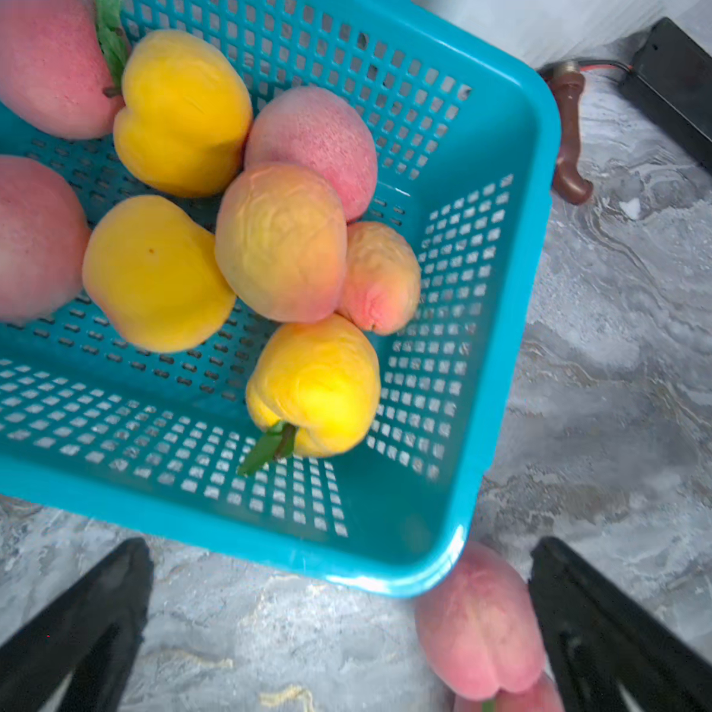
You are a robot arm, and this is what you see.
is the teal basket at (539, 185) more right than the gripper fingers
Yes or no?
Yes

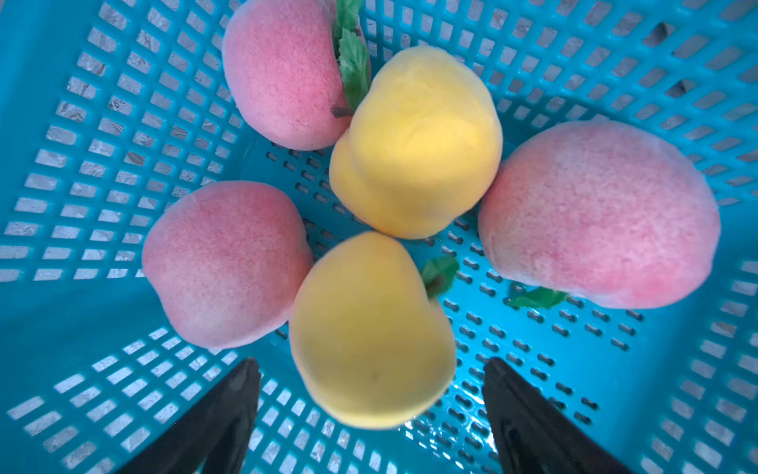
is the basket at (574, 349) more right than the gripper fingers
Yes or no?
Yes

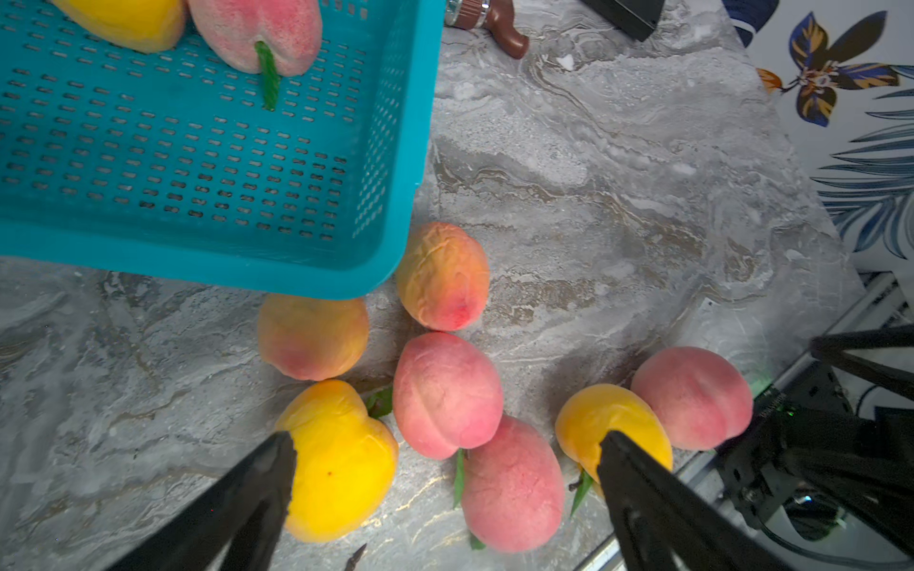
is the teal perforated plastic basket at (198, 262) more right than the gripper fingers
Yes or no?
No

